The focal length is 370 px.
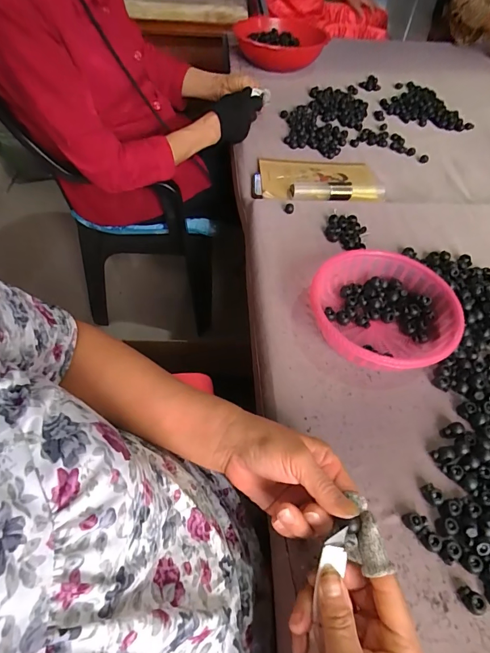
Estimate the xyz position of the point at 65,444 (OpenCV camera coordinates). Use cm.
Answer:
(-9.4, 6.2, 19.3)

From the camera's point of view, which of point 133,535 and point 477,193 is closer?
point 133,535

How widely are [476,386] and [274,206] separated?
38.7 centimetres

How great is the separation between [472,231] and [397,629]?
570mm

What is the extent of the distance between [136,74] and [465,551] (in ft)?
3.031

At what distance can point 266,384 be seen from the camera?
16.74 inches

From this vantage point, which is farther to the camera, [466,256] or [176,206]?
[176,206]

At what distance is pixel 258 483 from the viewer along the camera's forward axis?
310mm

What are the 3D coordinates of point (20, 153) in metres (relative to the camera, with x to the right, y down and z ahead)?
(-0.833, -0.640, 1.408)

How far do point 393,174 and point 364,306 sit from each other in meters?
0.390

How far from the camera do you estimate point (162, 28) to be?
150.5 cm

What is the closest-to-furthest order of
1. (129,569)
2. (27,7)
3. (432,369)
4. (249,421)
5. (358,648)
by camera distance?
(129,569), (358,648), (249,421), (432,369), (27,7)

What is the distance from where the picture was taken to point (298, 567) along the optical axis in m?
0.306

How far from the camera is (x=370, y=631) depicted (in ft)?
0.805

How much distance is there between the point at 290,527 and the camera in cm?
27.2

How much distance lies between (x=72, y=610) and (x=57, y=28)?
26.71 inches

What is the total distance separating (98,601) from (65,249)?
4.652 ft

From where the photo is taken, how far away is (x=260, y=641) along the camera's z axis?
0.334 metres

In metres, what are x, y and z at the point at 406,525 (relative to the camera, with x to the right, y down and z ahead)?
(0.145, 0.178, 0.327)

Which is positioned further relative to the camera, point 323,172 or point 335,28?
point 335,28

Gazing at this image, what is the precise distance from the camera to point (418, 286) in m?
0.481

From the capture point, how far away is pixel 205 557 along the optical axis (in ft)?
0.896

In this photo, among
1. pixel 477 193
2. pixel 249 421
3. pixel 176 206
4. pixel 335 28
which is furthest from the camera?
pixel 335 28
